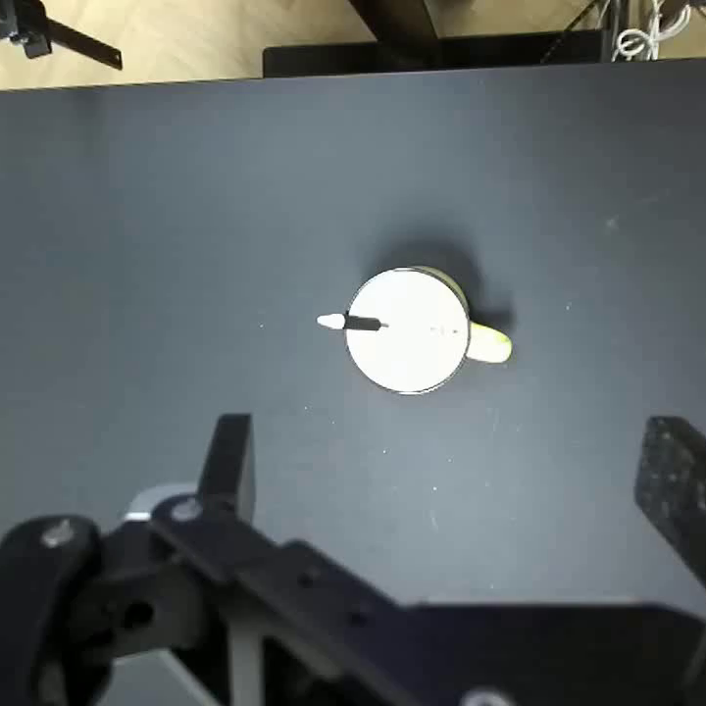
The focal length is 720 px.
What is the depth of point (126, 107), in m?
0.644
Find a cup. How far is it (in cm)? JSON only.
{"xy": [411, 354], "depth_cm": 54.7}
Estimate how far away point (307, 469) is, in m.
0.680
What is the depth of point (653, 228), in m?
0.567
